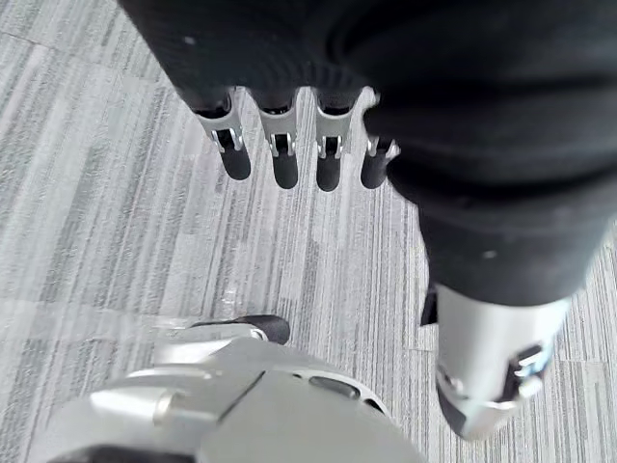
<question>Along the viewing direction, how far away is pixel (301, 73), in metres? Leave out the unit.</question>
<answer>0.061</answer>
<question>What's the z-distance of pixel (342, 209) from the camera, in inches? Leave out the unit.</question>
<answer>28.4</answer>
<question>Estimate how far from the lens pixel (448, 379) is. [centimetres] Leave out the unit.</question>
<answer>10.8</answer>
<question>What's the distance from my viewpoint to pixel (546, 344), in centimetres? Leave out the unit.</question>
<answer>8.9</answer>
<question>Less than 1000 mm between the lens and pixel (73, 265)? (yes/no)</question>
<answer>yes</answer>
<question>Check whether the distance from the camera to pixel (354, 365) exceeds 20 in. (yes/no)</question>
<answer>yes</answer>
